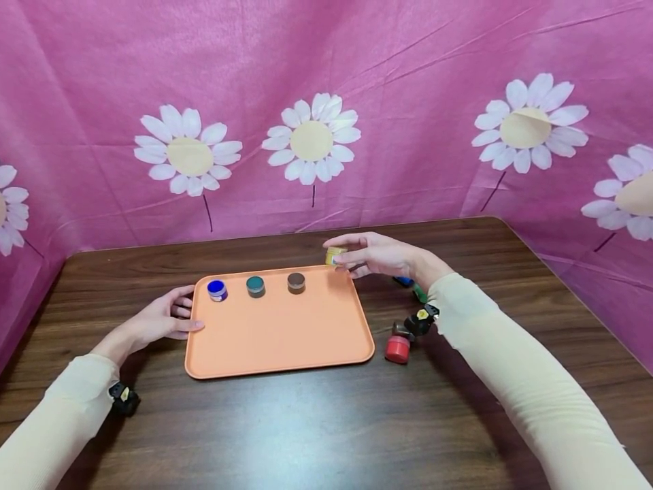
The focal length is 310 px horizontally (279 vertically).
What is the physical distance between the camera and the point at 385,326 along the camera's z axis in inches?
21.88

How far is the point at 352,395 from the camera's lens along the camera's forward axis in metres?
0.472

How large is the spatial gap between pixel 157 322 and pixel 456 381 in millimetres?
458

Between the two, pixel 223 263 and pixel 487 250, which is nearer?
pixel 223 263

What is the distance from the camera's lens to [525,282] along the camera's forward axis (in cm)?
64.8

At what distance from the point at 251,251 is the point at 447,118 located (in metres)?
0.472

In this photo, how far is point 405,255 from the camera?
0.493m

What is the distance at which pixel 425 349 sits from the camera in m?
0.532

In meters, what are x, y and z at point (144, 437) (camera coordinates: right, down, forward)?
(-0.250, 0.295, 0.402)

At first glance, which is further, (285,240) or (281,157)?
(285,240)

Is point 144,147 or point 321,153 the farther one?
point 321,153

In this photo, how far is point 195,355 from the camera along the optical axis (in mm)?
479

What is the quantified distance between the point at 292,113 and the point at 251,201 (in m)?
0.211

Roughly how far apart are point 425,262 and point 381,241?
75mm

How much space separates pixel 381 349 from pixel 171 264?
453 millimetres

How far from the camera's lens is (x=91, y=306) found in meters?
0.539

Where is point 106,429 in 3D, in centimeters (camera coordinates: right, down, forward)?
(-31.3, 29.3, 40.8)

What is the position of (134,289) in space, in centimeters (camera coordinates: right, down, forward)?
(-38.0, 9.8, 57.7)

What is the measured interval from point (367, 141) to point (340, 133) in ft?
0.177

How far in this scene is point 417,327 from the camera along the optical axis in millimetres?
476

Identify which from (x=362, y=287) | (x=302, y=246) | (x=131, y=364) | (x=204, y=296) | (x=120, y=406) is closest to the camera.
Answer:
(x=120, y=406)

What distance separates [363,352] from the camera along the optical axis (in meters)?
0.507

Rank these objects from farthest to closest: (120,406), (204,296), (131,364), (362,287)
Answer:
(362,287), (204,296), (131,364), (120,406)
